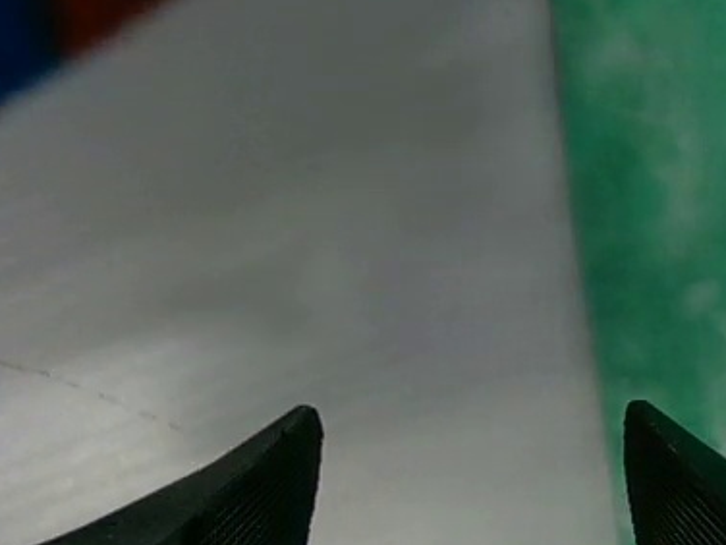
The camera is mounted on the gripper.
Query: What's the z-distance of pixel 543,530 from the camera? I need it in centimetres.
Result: 18.5 cm
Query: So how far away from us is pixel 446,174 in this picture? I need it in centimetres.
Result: 16.3 cm
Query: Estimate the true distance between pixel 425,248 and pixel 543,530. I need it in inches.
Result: 3.2 in
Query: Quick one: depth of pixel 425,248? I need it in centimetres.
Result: 16.6 cm
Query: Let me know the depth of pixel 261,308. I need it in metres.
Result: 0.165 m
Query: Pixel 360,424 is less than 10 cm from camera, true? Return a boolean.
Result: False
